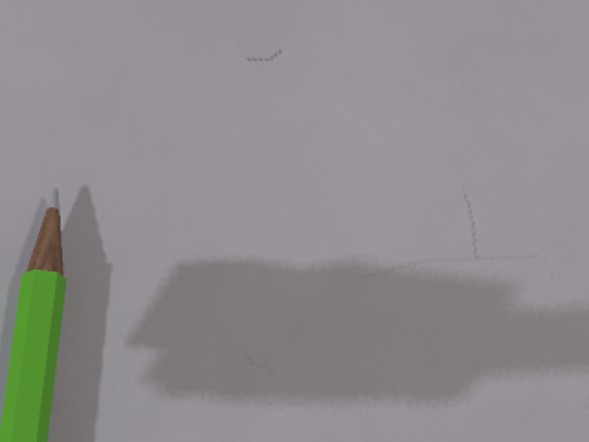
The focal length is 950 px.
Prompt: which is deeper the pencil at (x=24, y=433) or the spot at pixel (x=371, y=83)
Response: The spot at pixel (x=371, y=83).

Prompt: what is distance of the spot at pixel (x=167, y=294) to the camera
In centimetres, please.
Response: Approximately 19 cm.

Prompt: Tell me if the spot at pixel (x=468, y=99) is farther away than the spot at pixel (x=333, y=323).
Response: Yes.

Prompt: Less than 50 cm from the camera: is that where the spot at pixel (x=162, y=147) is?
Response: Yes.

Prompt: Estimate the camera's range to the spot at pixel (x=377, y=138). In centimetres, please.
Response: Approximately 21 cm.

